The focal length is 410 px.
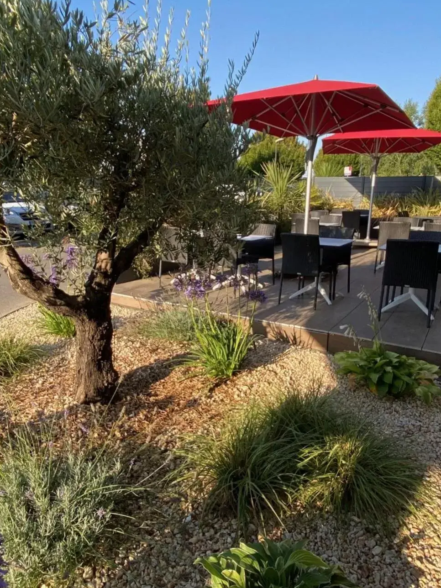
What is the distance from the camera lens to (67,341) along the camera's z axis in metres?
4.83

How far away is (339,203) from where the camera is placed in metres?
14.6

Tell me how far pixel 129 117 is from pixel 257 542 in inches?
92.6

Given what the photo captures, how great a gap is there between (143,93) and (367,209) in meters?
12.7

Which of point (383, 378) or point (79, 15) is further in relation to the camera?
point (383, 378)

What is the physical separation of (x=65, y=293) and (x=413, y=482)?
102 inches

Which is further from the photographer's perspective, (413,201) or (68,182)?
(413,201)

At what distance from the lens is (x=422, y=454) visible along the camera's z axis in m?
2.85

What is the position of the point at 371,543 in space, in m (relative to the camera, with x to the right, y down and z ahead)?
(0.78, 1.29, 2.15)

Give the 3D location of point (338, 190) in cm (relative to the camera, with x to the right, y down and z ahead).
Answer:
(454, -403, 1581)

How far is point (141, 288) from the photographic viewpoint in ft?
22.0

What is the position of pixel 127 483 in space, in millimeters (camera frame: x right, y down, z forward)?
(-562, 1140, 2474)

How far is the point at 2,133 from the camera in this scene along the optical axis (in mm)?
2002

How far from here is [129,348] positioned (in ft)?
15.1

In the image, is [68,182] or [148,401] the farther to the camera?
[148,401]

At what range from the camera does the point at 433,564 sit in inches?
80.5

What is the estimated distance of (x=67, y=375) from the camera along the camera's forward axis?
397 cm

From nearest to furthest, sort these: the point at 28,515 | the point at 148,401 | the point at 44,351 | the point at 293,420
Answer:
the point at 28,515 → the point at 293,420 → the point at 148,401 → the point at 44,351

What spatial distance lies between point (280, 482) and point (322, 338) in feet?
7.79

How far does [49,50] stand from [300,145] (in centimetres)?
2218

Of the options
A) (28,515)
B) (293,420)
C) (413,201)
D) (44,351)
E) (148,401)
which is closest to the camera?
(28,515)

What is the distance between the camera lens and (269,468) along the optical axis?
238 cm

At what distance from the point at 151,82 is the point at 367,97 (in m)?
3.52
